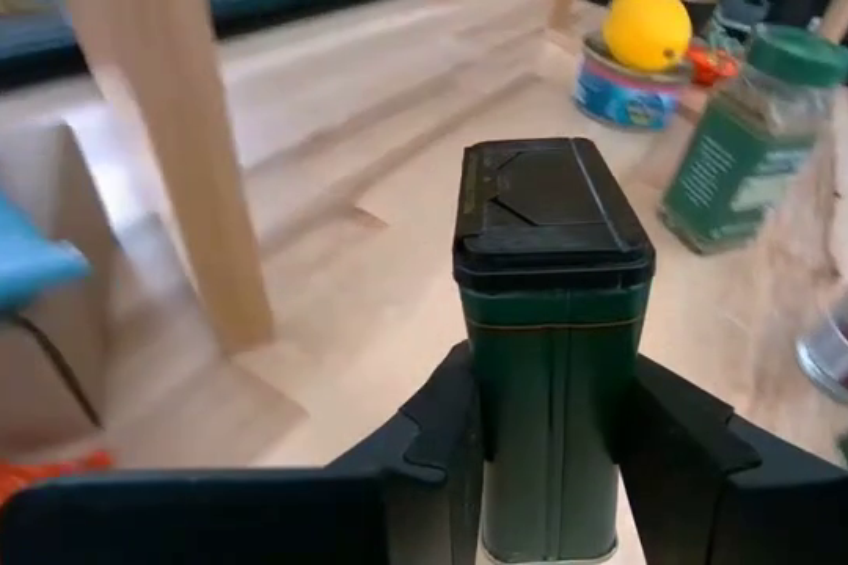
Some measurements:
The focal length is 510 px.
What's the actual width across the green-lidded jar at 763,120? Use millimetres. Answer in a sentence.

A gripper closing on the green-lidded jar at 763,120 needs an opening of about 53 mm.

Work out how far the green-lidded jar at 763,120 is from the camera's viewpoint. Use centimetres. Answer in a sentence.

The range from the camera to the green-lidded jar at 763,120 is 22.5 cm.

